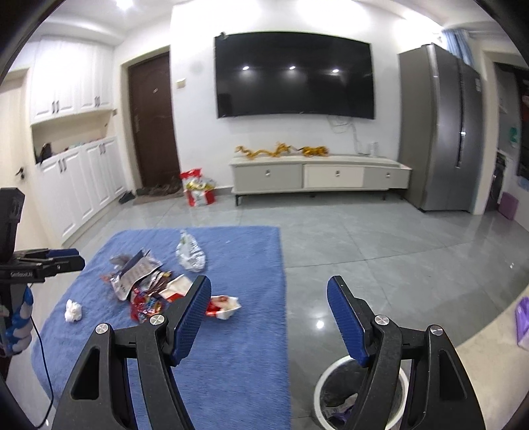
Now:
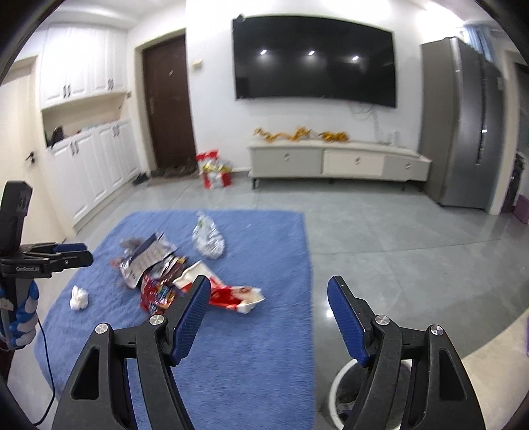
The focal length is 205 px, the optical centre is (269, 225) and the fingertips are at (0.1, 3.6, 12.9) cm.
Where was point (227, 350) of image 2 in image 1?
[209, 353]
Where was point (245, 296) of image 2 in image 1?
[224, 304]
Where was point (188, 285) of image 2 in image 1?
[174, 295]
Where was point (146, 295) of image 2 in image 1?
[136, 305]
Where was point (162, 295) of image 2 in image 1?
[149, 306]
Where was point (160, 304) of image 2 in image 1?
[148, 313]
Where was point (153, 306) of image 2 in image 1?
[142, 315]
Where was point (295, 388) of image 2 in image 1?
[271, 385]
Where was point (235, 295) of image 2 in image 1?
[215, 303]
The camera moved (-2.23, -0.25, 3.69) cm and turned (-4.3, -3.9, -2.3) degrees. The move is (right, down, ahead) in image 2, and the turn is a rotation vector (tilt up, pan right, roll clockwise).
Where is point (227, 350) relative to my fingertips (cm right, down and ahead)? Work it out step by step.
Same point in image 1: (209, 353)
Lens distortion: too large to triangulate
Depth ≈ 24.8 cm
Right of the camera ≈ -5.9 cm
Down from the camera ≈ 17.7 cm
Offset = (right, down, depth) - fingertips = (-5.9, 17.7, 24.8) - (0.1, 3.6, 12.9) = (-6.0, 14.1, 11.9) cm
Between the fingers? no
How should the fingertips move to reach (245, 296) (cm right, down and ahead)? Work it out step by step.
Same point in image 1: (224, 304)
Lens distortion: too large to triangulate
Depth ≈ 29.6 cm
Right of the camera ≈ -3.6 cm
Down from the camera ≈ 10.7 cm
Offset = (right, down, depth) - fingertips = (-3.6, 10.7, 29.6) - (0.1, 3.6, 12.9) = (-3.7, 7.1, 16.7) cm
Between the fingers? no
